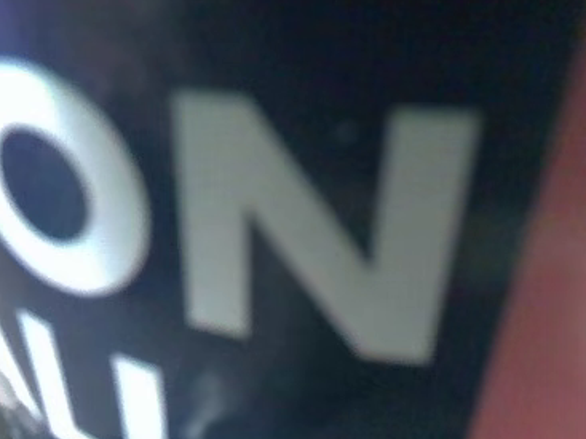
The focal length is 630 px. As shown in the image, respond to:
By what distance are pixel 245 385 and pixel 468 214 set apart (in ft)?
0.086

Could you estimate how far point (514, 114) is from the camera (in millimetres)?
52

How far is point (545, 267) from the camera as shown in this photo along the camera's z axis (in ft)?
0.183

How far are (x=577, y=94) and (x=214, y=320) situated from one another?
0.036 m

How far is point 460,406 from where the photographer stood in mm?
60

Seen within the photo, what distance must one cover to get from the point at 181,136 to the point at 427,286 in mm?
25

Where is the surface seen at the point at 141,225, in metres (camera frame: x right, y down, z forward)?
(-0.014, 0.001, 0.057)

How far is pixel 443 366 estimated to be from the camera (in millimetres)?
58

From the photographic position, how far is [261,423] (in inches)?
2.40

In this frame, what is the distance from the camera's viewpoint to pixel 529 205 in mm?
54

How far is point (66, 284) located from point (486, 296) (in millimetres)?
40

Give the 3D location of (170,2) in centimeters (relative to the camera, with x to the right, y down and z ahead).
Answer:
(-1.0, -1.7, 5.1)

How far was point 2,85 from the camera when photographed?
5.1 cm

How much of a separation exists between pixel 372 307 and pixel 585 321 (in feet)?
0.062

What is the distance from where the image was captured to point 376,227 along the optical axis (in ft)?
0.180

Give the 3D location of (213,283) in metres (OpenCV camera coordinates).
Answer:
(-0.007, 0.006, 0.058)

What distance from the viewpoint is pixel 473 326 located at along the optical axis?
5.7 centimetres
